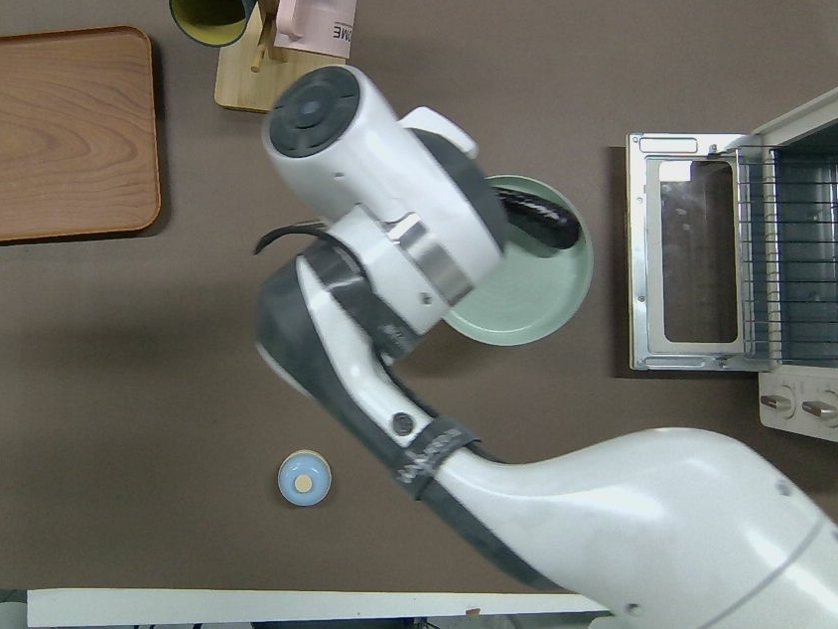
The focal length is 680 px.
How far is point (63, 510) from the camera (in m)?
0.818
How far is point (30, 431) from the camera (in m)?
0.826
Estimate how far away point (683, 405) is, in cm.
84.1
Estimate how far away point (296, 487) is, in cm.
79.6
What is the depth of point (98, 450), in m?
0.833
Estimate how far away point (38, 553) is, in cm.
81.5
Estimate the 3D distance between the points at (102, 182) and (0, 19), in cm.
25.8
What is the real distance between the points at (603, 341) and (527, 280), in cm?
17.3
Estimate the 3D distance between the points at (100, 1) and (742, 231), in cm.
84.7
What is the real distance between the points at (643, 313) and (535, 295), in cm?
16.3
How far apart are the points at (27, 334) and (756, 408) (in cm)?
89.9
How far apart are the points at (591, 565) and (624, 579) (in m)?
0.016
